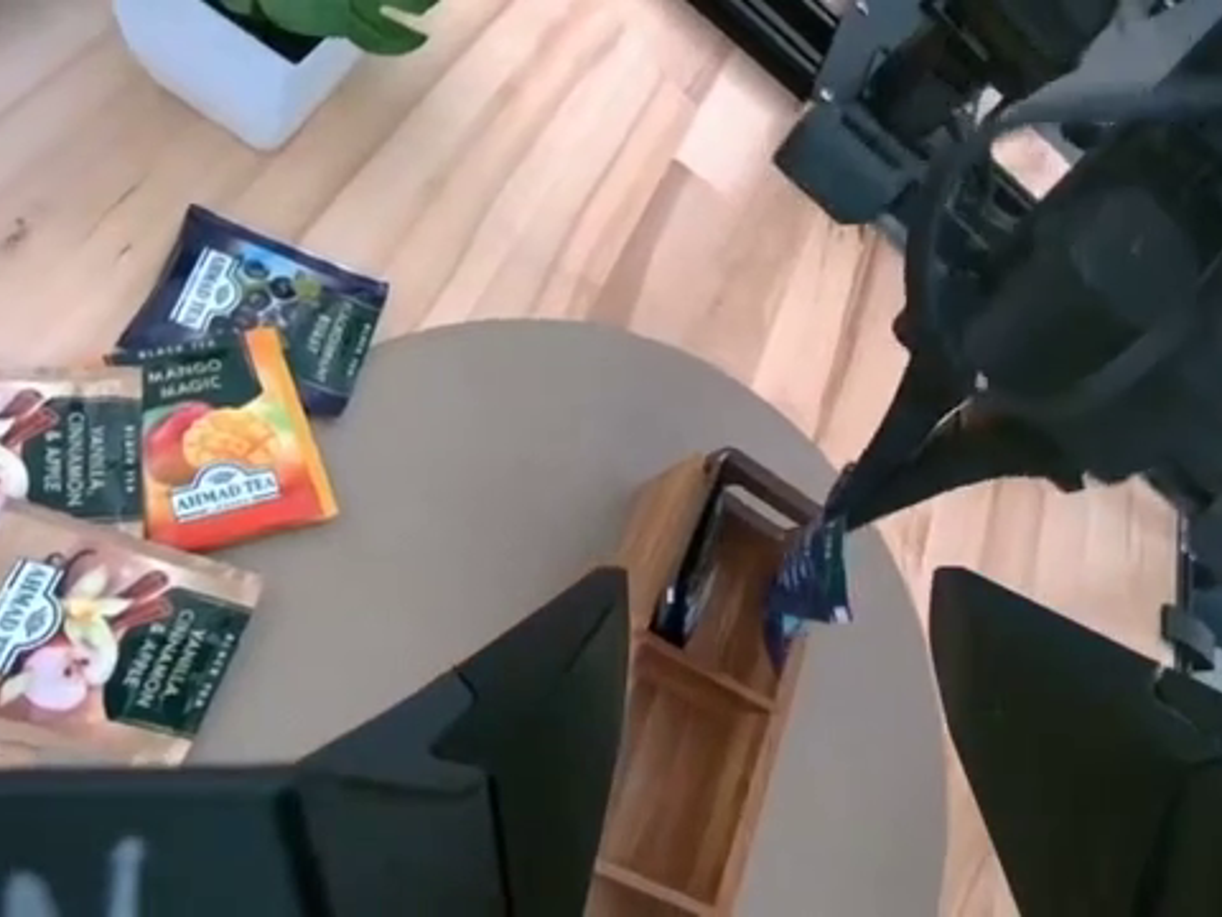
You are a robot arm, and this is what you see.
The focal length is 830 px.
Using top-left origin pixel coordinates, which of the dark blue tea packet seen at (240,281) or the orange packet seen at (235,480) has the maximum vertical coordinate?
[a] the orange packet [b] the dark blue tea packet
Answer:
[a] the orange packet
Rotating the picture 90 degrees counterclockwise, which would sit farther left, the dark blue tea packet seen at (240,281) or the orange packet seen at (235,480)?
[a] the orange packet [b] the dark blue tea packet
Answer:
[b] the dark blue tea packet
